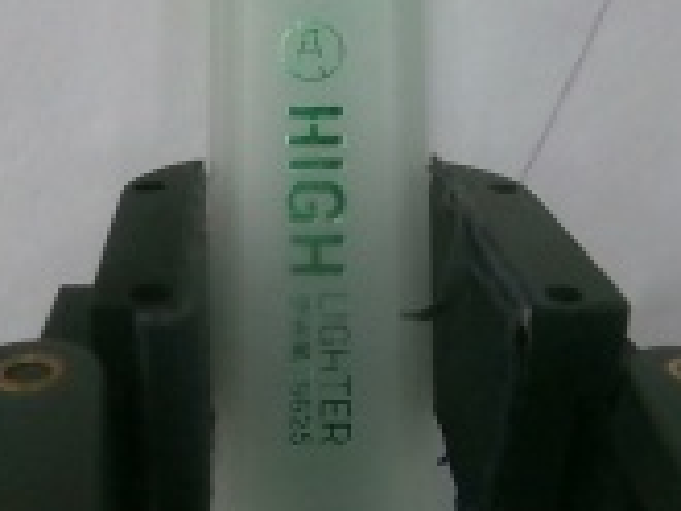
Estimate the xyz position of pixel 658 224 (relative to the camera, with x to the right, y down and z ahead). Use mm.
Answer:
(39, -4, 117)

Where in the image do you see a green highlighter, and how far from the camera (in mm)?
(315, 265), 88 mm

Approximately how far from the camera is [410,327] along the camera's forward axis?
0.303ft

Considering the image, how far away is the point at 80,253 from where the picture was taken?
4.41 inches

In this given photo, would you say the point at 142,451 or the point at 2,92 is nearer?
the point at 142,451

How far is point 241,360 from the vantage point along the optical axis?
3.38 inches

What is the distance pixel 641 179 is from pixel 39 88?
0.08 meters

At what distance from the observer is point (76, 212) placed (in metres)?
0.11

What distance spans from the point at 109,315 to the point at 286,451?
0.02 meters

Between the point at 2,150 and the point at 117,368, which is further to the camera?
the point at 2,150

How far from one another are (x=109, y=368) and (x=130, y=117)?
0.05 metres

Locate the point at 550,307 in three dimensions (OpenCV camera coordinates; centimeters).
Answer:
(1.7, 0.5, 7.7)

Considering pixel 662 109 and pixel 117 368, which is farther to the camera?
pixel 662 109

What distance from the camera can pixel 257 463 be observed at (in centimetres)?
8.5

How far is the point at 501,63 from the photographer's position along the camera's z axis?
0.391 feet

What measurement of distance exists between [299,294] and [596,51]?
2.25 inches

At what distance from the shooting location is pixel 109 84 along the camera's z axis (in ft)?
0.38

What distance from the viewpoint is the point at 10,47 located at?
0.12m
